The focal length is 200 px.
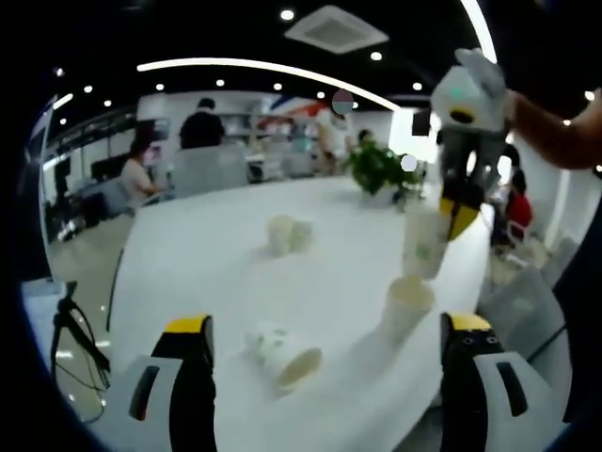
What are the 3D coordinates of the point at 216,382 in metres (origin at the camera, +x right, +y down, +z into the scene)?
(-0.140, 0.201, 0.184)

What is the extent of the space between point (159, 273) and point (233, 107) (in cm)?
523.3

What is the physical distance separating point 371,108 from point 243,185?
244.72 inches

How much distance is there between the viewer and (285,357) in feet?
0.614

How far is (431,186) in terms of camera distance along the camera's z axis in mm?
1719

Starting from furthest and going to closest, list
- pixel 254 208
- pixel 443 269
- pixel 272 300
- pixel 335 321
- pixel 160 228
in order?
pixel 254 208 > pixel 160 228 > pixel 443 269 > pixel 272 300 > pixel 335 321

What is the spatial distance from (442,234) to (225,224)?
635mm

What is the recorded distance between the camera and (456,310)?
0.331 m

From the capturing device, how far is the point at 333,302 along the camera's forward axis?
0.358 meters

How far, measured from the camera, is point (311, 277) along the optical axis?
42.5cm

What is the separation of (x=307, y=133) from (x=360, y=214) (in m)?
4.981

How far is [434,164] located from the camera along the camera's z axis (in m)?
4.697

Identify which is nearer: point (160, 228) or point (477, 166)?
point (477, 166)

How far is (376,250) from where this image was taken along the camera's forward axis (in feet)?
1.814

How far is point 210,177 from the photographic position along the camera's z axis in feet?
3.242

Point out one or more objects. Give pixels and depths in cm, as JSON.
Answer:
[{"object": "white tabletop", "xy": [207, 254], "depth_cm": 45.6}]

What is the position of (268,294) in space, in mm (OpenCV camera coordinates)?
(-101, 119, 363)

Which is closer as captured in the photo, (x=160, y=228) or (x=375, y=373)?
(x=375, y=373)
